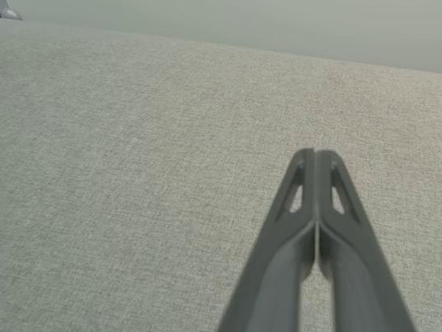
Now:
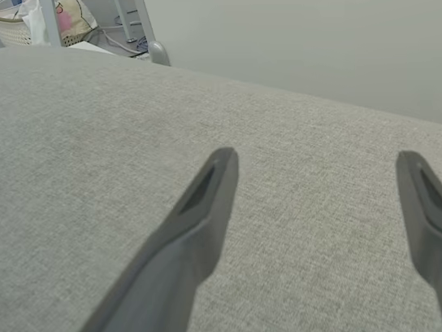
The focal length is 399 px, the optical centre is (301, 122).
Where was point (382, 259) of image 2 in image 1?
[215, 100]
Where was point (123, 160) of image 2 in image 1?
[44, 76]
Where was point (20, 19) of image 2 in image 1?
out of view
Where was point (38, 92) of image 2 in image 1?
out of view
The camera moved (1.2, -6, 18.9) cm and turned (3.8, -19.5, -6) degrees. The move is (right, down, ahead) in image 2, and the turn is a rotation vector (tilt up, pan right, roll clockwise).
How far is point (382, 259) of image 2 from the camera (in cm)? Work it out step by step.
In image 1: (215, 100)
Lens distortion: small
Without the rotation = (215, 100) rotated by (-3.8, 19.5, 6) degrees = (354, 125)
Disparity in y = 125 - 259 = -134 px
Pixels from centre = 125 - 122 = 3 px
Depth = (focal length · move down - pixels from centre · move ahead) / disparity = (399 · (-6) - 3 · 18.9) / (-134) = (-2394 - 56.7) / (-134) = -2450.7 / (-134) = 18.3 cm
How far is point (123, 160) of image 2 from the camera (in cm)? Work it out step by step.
In image 1: (44, 76)
Lens distortion: small
Without the rotation = (44, 76) rotated by (-3.8, 19.5, 6) degrees = (211, 91)
Disparity in x = 211 - 123 = 88 px
Pixels from centre = 211 - 301 = -90 px
Depth = (focal length · move right - pixels from centre · move ahead) / disparity = (399 · 1.2 - (-90) · 18.9) / 88 = (478.8 - (-1701)) / 88 = 2179.8 / 88 = 24.8 cm
